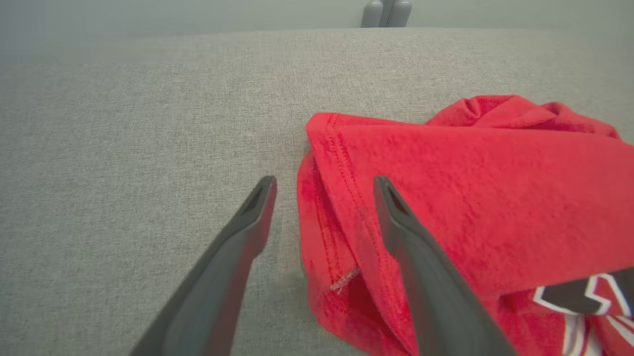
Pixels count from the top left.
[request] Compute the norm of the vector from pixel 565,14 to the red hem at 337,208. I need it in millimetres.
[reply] My estimate is 864 millimetres.
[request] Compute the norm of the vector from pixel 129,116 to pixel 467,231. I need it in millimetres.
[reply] My estimate is 243 millimetres.
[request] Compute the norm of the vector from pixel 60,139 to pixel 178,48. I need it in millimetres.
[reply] My estimate is 126 millimetres.
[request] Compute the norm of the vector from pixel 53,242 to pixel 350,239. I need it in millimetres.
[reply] My estimate is 183 millimetres.
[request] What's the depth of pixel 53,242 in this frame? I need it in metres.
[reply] About 0.142 metres.
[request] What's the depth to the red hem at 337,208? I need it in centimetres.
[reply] Roughly 13.3 centimetres from the viewpoint.
